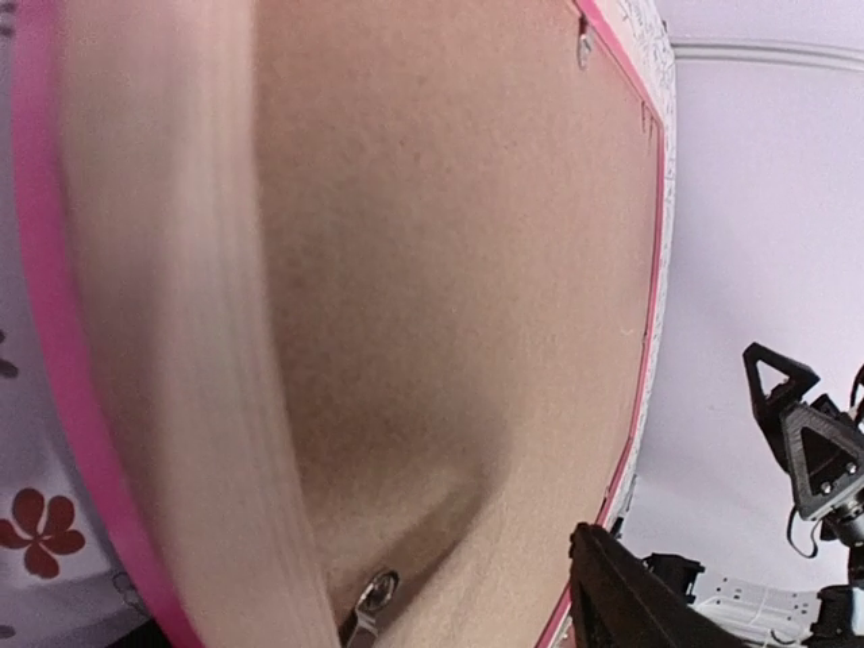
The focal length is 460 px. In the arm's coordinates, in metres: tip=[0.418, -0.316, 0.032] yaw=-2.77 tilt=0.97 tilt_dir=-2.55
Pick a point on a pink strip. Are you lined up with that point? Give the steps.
Pink strip: at (115, 516)
Spot straight below the gripper: (367, 519)
Offset right in the picture: about -0.054 m
Offset up in the picture: about 0.027 m
Picture right, in the arm's axes = (cos(yaw), sin(yaw)) = (cos(-2.77), sin(-2.77)) = (-0.932, -0.363)
Picture up, in the arm's axes = (-sin(yaw), cos(yaw)) = (0.363, -0.932)
Move = offset right * picture right + offset up * picture up = -0.054 * (-0.932, -0.363) + 0.027 * (0.363, -0.932) = (0.060, -0.006) m
New position = tip + move = (0.418, -0.316) + (0.060, -0.006) = (0.478, -0.322) m
Length of the move = sqrt(0.060^2 + (-0.006)^2) = 0.060 m
Lined up (within 0.02 m)? 0.060 >= 0.02, so no
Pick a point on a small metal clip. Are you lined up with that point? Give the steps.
Small metal clip: at (373, 597)
Spot straight below the gripper: (367, 519)
Offset right in the picture: about -0.004 m
Offset up in the picture: about -0.026 m
Picture right, in the arm's axes = (cos(yaw), sin(yaw)) = (cos(-2.77), sin(-2.77)) = (-0.932, -0.363)
Picture up, in the arm's axes = (-sin(yaw), cos(yaw)) = (0.363, -0.932)
Move = offset right * picture right + offset up * picture up = -0.004 * (-0.932, -0.363) + (-0.026) * (0.363, -0.932) = (-0.006, 0.026) m
New position = tip + move = (0.418, -0.316) + (-0.006, 0.026) = (0.412, -0.290) m
Length of the move = sqrt((-0.006)^2 + 0.026^2) = 0.027 m
Lined up (within 0.02 m)? 0.027 >= 0.02, so no
